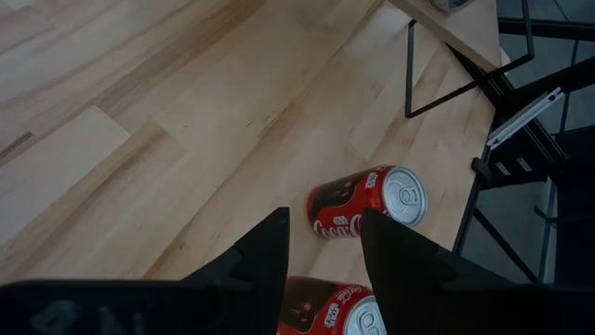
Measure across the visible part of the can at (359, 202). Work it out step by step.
Real span ≈ 13.0 cm
Edges: (307, 212), (425, 191)
Span in the image = √((425 - 307)² + (212 - 191)²) = 120 px
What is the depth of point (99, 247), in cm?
25.0
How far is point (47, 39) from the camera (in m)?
0.27
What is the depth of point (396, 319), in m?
0.08
